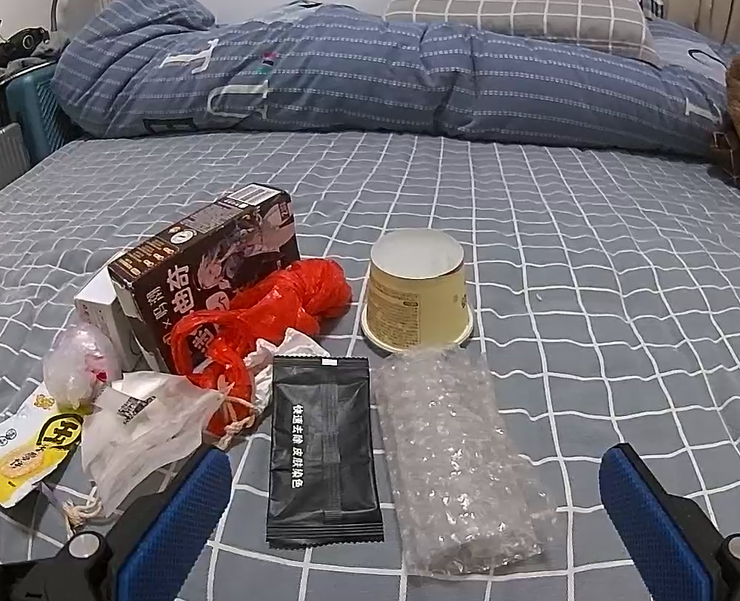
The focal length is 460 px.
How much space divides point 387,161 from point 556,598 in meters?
0.668

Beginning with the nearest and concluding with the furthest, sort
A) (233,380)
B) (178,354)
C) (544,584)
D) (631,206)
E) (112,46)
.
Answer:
(544,584)
(233,380)
(178,354)
(631,206)
(112,46)

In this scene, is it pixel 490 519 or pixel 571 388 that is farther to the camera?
pixel 571 388

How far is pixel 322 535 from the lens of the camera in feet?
0.689

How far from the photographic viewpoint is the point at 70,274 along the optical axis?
0.455 metres

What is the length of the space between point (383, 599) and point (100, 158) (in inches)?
40.56

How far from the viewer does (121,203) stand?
635mm

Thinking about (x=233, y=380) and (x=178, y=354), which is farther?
(x=178, y=354)

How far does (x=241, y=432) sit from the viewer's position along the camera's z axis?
271mm

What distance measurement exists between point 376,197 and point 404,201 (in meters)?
0.037

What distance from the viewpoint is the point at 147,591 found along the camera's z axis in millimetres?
64

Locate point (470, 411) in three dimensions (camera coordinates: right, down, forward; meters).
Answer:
(0.059, 0.066, 0.260)

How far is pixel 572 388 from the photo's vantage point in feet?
0.977

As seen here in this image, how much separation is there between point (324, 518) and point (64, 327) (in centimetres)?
32.5

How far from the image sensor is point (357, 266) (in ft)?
1.423

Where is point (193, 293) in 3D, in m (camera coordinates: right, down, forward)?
(-0.128, -0.006, 0.314)

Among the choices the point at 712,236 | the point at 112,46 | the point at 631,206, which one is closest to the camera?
the point at 712,236

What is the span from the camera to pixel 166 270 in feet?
0.953

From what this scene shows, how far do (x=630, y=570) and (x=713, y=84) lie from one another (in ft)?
3.386

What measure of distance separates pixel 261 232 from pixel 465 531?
0.261 m

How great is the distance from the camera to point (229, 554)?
0.203 meters

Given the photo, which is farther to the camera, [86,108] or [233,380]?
[86,108]

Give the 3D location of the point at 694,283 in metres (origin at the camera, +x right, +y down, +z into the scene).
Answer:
(0.336, -0.022, 0.390)
